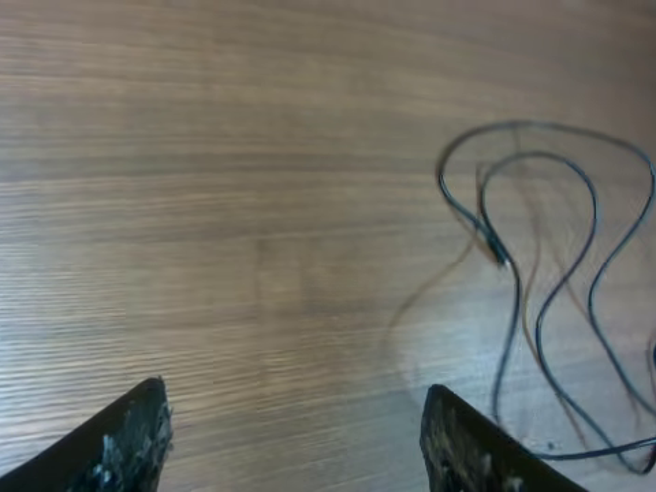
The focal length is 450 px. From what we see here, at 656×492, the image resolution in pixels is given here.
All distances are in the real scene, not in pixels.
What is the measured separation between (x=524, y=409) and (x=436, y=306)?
0.318ft

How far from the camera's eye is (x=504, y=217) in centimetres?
37.0

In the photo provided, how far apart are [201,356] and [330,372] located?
79mm

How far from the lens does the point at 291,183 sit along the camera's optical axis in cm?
30.1

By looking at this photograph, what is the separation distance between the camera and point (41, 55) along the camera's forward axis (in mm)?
258

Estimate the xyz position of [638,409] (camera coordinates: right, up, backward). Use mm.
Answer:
(249, -131, -367)

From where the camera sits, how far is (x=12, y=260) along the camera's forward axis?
222 millimetres

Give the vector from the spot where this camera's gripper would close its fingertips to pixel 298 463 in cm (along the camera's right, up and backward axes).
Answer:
(-1.0, -9.0, -15.6)

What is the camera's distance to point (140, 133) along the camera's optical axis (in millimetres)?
269

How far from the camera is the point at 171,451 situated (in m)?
0.226

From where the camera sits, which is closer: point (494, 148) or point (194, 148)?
point (194, 148)

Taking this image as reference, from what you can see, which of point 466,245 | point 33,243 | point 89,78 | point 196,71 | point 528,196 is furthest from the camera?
point 528,196

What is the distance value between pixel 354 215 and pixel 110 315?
0.555ft

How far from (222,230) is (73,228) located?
83 millimetres

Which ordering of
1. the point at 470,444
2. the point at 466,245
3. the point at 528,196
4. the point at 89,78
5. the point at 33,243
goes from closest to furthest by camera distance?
the point at 470,444
the point at 33,243
the point at 89,78
the point at 466,245
the point at 528,196

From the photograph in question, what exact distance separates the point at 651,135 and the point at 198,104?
1.562ft

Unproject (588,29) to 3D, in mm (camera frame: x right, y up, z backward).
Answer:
(288, 240, -505)

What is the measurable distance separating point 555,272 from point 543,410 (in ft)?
0.367

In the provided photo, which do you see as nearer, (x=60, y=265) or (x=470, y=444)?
(x=470, y=444)

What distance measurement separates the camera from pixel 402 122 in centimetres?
35.6

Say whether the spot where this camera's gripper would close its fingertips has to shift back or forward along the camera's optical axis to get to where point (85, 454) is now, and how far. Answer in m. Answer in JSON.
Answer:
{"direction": "back", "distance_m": 0.035}

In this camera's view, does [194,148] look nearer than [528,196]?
Yes

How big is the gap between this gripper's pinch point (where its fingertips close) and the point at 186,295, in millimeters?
175

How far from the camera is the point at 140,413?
3.01 inches

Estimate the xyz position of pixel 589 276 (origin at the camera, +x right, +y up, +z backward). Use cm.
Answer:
(22.3, -2.6, -38.9)

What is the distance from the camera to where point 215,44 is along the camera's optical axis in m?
0.309

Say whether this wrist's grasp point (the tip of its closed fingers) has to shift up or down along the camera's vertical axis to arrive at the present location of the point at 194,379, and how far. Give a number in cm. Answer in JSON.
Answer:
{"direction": "down", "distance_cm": 4.0}
